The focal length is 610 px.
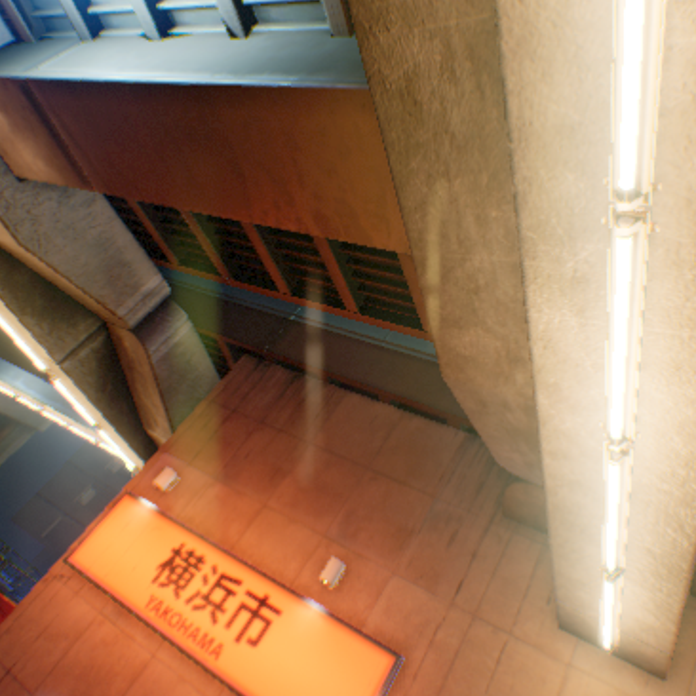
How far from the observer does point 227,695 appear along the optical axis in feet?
32.8

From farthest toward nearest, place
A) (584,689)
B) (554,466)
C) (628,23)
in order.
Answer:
1. (584,689)
2. (554,466)
3. (628,23)

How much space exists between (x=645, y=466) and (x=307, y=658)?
6723 mm

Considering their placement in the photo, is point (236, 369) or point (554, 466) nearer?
point (554, 466)

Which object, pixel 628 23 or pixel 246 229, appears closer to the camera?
pixel 628 23

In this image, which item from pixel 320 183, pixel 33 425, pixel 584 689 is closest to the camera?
pixel 320 183

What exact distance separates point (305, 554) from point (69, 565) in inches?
191

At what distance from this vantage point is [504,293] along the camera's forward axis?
220 inches

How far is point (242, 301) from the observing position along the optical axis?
17004 mm

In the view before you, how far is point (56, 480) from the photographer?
1931 inches

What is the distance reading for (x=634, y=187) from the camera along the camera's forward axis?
10.9ft

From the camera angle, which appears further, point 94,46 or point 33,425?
point 33,425

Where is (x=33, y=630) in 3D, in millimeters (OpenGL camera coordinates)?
(-5671, -5072, -11752)

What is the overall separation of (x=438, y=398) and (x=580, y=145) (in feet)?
31.9

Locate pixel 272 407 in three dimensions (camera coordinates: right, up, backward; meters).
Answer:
(-1.65, -1.30, -13.87)

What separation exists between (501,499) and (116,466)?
44.1 meters

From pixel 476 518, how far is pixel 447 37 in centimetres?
857

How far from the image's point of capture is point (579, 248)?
3.94 m

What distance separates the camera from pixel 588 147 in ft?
11.1

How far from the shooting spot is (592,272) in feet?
13.2

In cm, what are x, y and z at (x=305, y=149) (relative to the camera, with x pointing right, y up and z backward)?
(-49, 232, -697)

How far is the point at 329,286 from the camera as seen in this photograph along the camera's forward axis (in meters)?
12.4

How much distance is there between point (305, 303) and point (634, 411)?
28.1 feet
